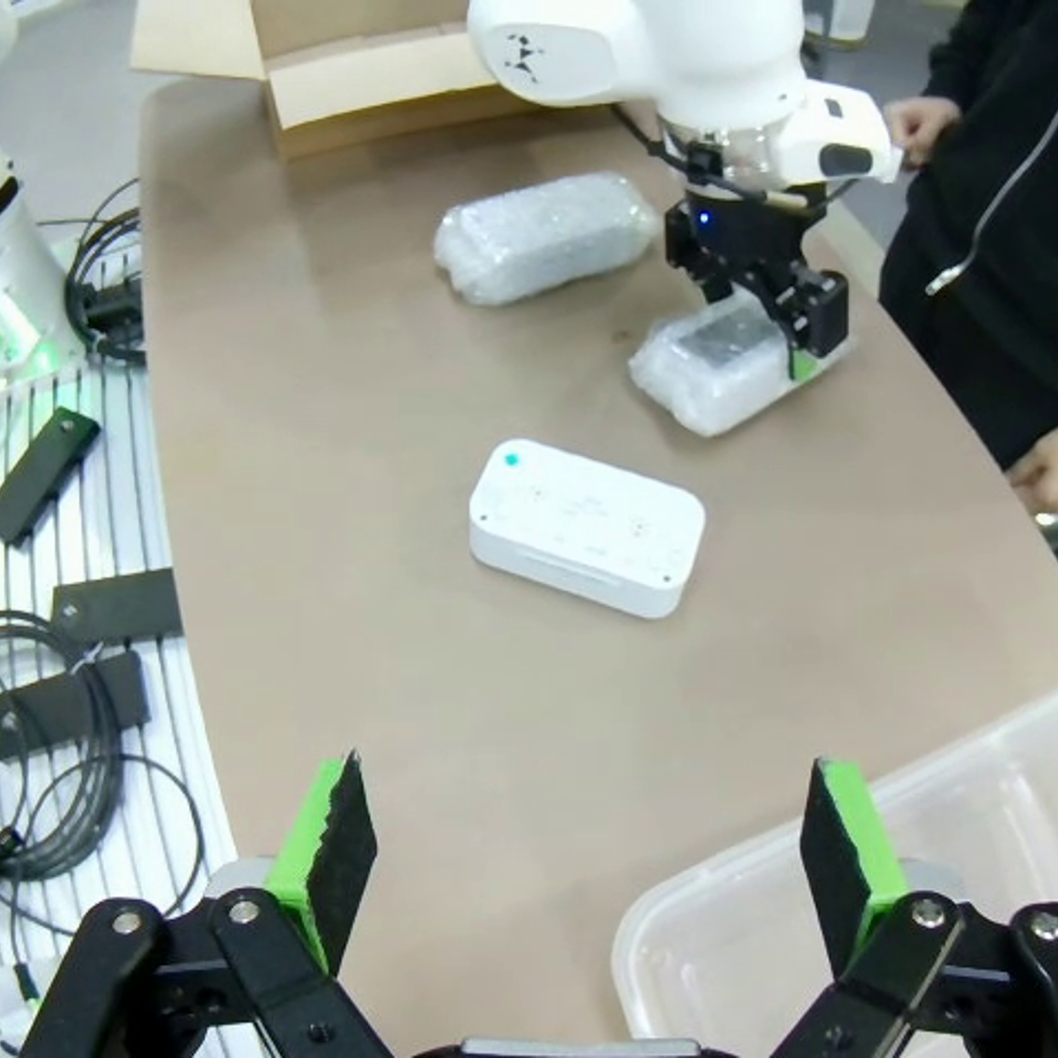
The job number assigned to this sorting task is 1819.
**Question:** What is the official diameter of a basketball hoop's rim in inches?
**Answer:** 18 inches

**Question:** Work out how far the object near x=717, y=364 is from the object near x=585, y=527. Tell me briefly.
**Answer:** ~5.9in

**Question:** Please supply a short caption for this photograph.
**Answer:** A robot workspace with wrapped packages and a white rounded device on a tan table.

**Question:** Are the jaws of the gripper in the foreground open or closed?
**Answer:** Open

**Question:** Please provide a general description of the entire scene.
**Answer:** A tan table holds a white rounded rectangular object and two packages in clear wrapping, one of which is at the gripper of a white robot arm. A cardboard box stands at the far end, a translucent plastic bin is at the lower right, and a second gripper with green-backed fingers is in the foreground. A person in dark clothing stands on the right, while black cables lie on a ribbed surface on the left.

**Question:** How much jaw opening does the object near x=585, y=527 require? Tell me briefly.
**Answer:** Best guess: 3.1in.

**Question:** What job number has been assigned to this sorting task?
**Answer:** 1819

